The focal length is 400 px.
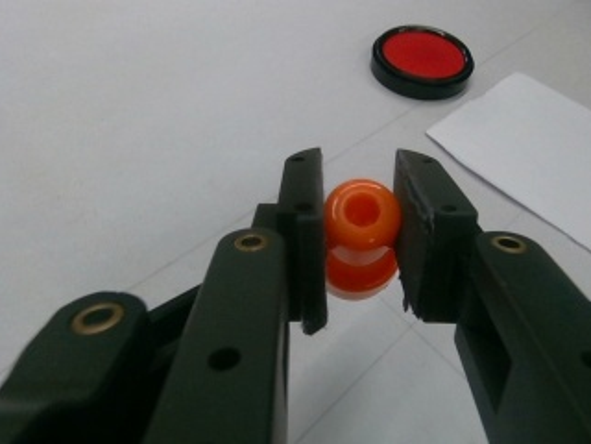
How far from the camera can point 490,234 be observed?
0.257 ft

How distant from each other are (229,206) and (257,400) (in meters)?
0.160

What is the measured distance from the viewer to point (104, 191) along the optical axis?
20.7 cm

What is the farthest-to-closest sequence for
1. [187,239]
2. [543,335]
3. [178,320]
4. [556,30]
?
[556,30] → [187,239] → [178,320] → [543,335]

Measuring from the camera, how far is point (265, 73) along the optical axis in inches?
10.49

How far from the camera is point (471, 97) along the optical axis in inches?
10.09

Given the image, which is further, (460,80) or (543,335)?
(460,80)

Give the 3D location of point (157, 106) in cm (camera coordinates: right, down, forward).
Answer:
(-8.1, -6.8, 24.5)

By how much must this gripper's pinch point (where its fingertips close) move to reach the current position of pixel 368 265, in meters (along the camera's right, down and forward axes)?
(0.006, 0.016, 0.001)

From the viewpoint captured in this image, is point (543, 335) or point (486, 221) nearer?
point (543, 335)

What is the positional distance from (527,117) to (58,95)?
0.289 m

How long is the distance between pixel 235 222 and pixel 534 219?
15.3 cm

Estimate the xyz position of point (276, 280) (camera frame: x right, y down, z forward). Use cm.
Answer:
(-0.3, 1.0, 6.8)

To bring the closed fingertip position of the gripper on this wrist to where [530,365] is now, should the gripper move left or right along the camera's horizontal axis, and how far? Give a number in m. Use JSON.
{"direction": "right", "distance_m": 0.019}

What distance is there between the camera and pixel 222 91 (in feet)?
0.834

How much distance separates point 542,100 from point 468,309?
240 mm

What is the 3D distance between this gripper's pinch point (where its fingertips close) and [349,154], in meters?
0.123

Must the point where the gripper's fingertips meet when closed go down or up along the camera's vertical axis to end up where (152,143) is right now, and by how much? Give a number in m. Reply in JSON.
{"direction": "up", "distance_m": 0.038}

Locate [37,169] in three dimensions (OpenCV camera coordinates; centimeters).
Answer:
(-13.0, -2.7, 21.5)

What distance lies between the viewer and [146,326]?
0.066 metres

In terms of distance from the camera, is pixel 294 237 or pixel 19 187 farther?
pixel 19 187

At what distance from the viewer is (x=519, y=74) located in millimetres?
271

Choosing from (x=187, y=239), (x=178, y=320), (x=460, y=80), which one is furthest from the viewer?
(x=460, y=80)

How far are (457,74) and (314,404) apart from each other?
0.215m

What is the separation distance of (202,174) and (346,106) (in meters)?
0.099

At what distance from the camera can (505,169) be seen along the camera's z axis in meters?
0.218

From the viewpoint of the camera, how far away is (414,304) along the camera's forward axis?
9.0 cm
